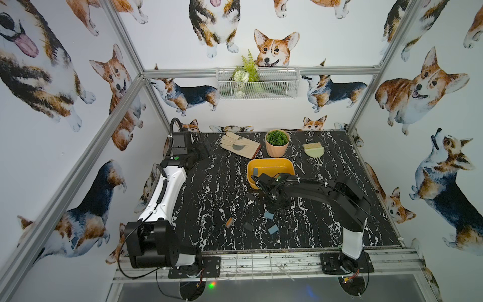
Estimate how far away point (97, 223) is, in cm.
65.8
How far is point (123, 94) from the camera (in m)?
0.81
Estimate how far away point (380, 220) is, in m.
0.87
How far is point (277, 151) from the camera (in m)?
1.05
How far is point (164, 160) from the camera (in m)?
0.58
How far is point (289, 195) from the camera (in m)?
0.64
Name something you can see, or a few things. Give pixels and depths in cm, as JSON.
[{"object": "black eraser", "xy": [249, 195], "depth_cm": 96.0}, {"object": "black eraser", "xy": [247, 225], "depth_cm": 85.6}, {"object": "beige work glove", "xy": [231, 142], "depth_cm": 117.4}, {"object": "blue eraser", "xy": [274, 228], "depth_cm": 84.9}, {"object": "orange white eraser", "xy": [229, 222], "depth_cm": 86.5}, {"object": "pink pot green plant", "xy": [277, 141], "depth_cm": 104.3}]
